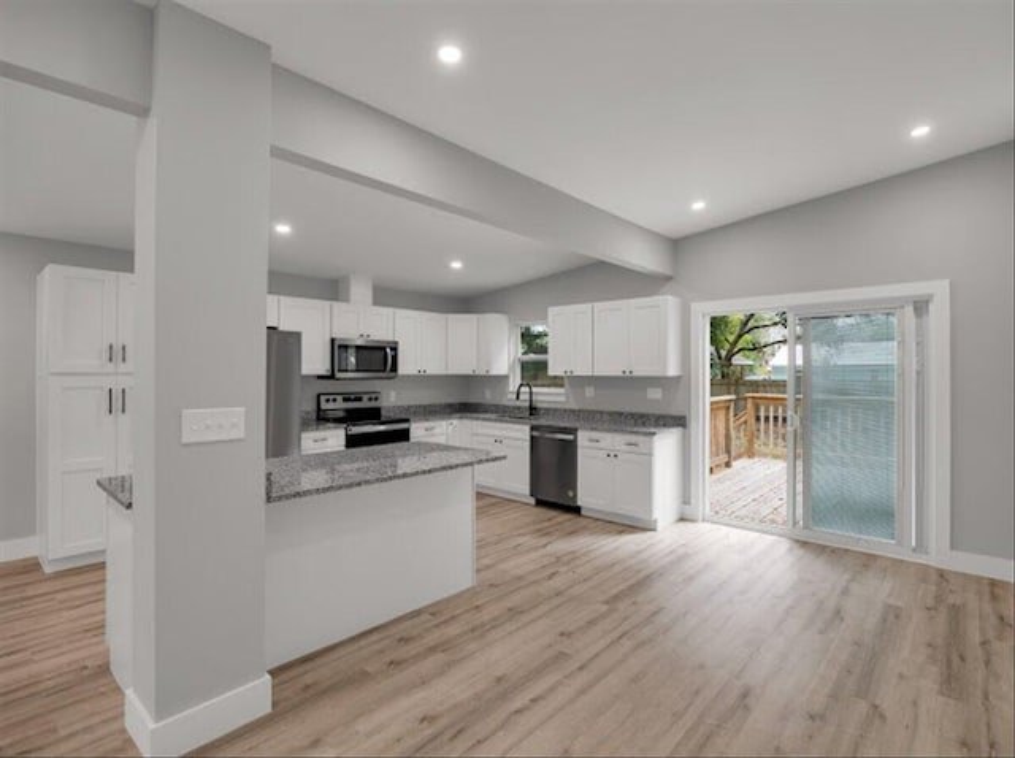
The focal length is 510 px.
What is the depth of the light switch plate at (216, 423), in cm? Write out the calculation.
Edge pixels: (180, 427), (245, 423)
Actual size ≈ 24.1 cm
Size in the image = √((245 - 180)² + (427 - 423)²) = 65 px
Distance = focal length × actual size / size in the image = 510 × 24.1 / 65 = 189.1 cm
